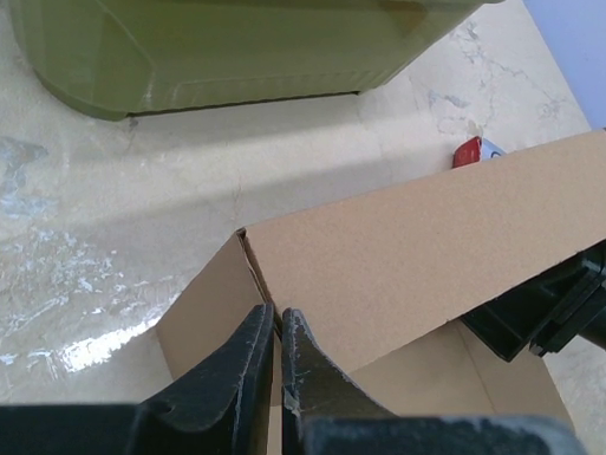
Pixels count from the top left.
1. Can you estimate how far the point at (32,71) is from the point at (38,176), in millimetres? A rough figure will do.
Roughly 80mm.
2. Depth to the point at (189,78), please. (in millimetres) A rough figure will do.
Estimated at 305mm.
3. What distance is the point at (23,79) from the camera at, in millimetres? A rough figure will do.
I'd estimate 317mm.
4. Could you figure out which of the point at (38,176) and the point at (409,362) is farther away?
My answer is the point at (409,362).
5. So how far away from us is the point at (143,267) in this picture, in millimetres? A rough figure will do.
Its depth is about 312mm.
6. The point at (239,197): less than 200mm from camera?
Nope.
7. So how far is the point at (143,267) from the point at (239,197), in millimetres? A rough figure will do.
Straight line: 94mm.
